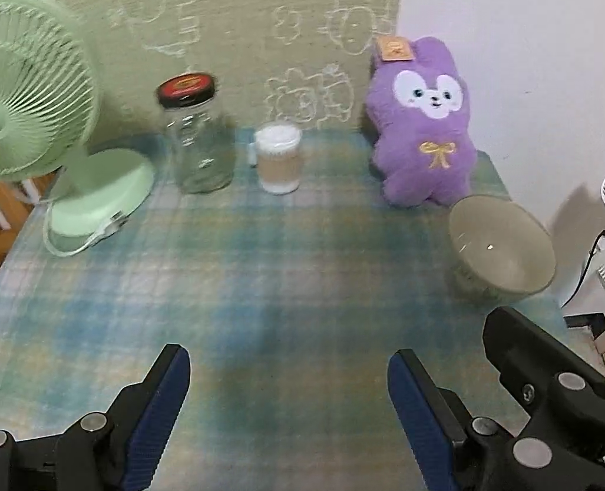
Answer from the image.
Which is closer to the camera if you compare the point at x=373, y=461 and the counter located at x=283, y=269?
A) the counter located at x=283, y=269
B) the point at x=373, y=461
B) the point at x=373, y=461

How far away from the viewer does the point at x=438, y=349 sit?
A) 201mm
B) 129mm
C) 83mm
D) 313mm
D) 313mm

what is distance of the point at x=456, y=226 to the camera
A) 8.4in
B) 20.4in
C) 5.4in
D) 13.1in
D) 13.1in

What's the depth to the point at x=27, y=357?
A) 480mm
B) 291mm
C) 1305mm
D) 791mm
B) 291mm

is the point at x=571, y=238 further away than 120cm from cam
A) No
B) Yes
A) No

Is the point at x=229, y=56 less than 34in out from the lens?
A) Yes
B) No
A) Yes

